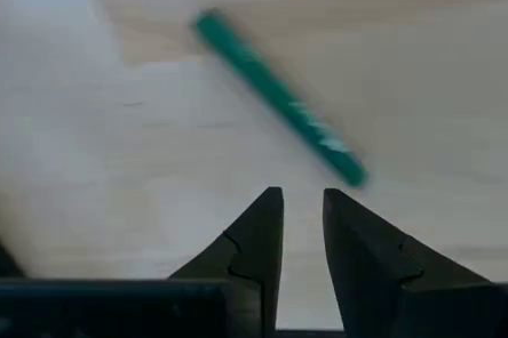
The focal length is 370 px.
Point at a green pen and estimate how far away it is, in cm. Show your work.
Pixel: (279, 97)
Endpoints: (199, 14), (366, 181)
Span in the image = √((366 - 199)² + (181 - 14)²) = 236 px
Actual span ≈ 7.8 cm
Depth = focal length × actual span / span in the image = 370 × 7.8 / 236 = 12.2 cm
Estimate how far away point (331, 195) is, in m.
0.10
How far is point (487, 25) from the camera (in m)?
0.10
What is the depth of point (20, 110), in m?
0.14
